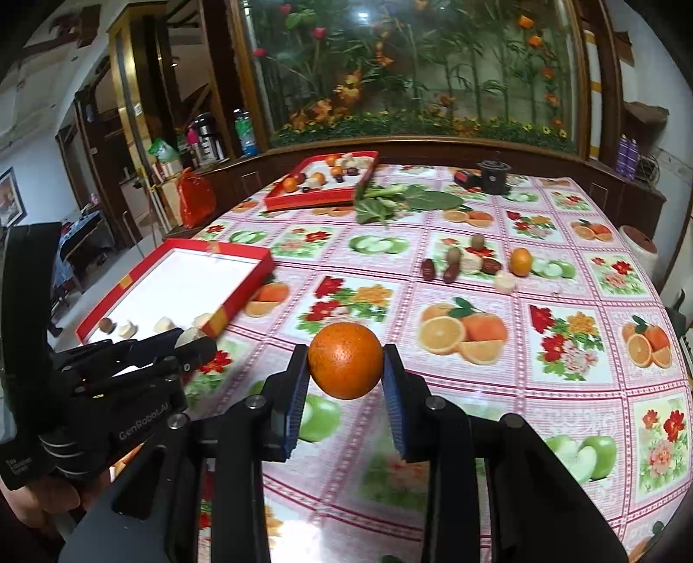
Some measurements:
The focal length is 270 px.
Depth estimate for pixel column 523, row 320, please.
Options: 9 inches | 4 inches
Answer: 9 inches
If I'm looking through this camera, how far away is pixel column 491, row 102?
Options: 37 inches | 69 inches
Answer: 37 inches
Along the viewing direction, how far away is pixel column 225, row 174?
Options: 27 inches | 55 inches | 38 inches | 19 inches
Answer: 55 inches
